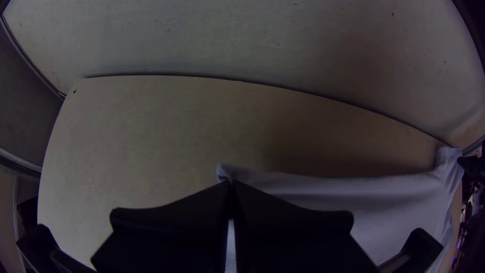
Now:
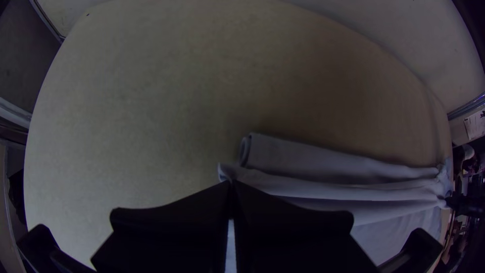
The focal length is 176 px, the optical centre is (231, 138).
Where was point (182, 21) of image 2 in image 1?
[161, 140]
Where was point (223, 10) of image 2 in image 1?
[208, 120]
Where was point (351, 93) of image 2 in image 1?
hidden
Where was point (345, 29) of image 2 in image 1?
[360, 113]
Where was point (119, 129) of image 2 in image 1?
hidden
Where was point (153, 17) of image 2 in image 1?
[132, 127]
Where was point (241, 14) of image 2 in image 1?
[230, 127]
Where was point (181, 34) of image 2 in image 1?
[160, 163]
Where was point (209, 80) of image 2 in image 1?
hidden
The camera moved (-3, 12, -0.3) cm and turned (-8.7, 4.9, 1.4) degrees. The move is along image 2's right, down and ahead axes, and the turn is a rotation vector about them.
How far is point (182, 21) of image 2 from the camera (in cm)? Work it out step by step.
Same point in image 1: (161, 140)
Lens distortion: too large to triangulate
Depth by eye ≈ 17.0 cm
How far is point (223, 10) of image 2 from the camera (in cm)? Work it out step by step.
Same point in image 1: (208, 120)
Lens distortion: too large to triangulate
Depth by eye ≈ 18.2 cm
